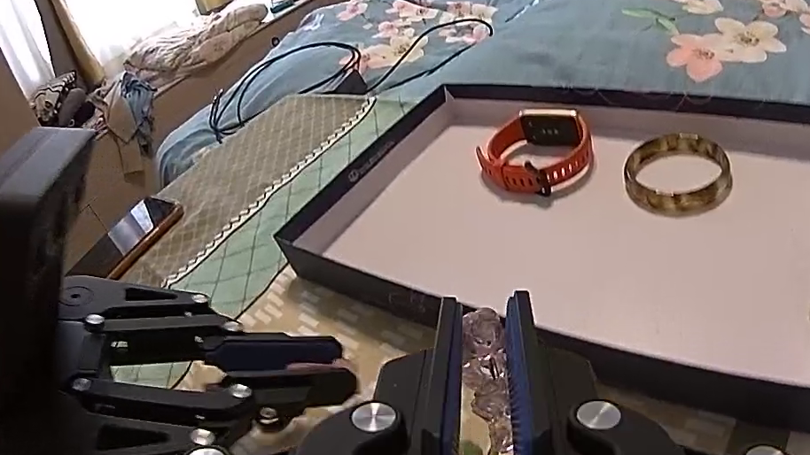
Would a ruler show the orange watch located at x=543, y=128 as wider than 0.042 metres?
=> yes
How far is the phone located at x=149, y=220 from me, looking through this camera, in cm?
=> The depth is 42.5 centimetres.
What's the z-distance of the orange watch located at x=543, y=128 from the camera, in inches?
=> Roughly 13.9 inches.
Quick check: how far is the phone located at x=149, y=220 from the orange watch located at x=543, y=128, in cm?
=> approx 35.3 centimetres
